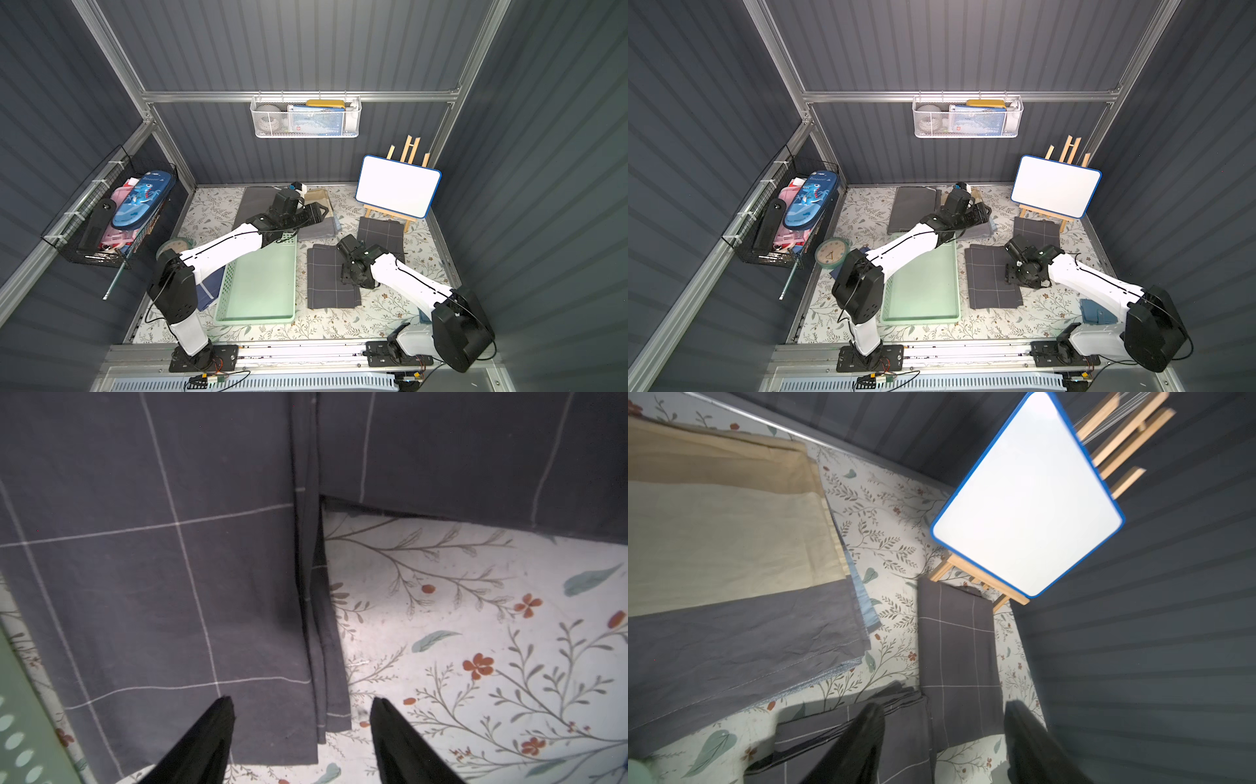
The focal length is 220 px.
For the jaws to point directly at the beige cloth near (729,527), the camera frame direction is up.
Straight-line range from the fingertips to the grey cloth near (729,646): 9 inches.
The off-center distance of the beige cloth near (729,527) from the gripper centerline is 8 inches left.
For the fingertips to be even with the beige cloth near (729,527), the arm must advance 6 inches.
